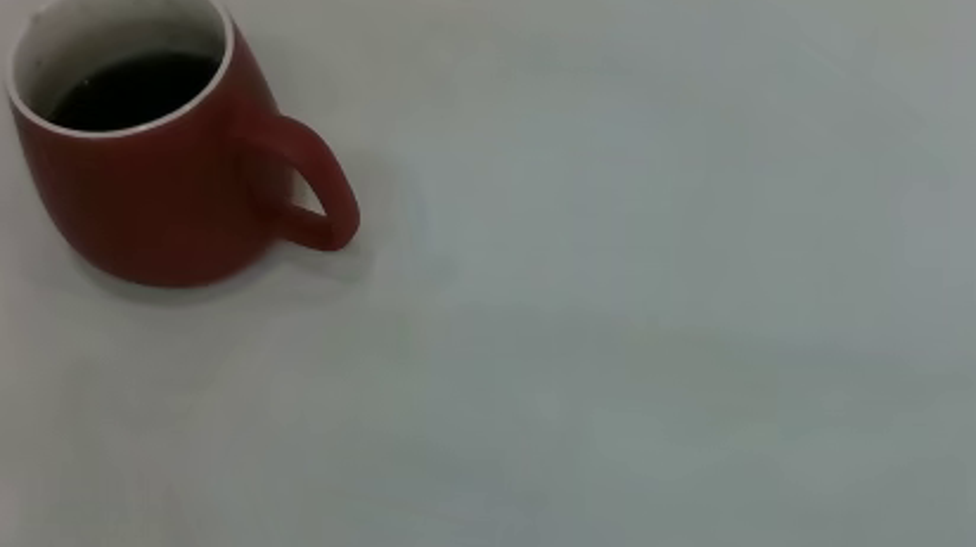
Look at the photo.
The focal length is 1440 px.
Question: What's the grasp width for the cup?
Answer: 96 millimetres

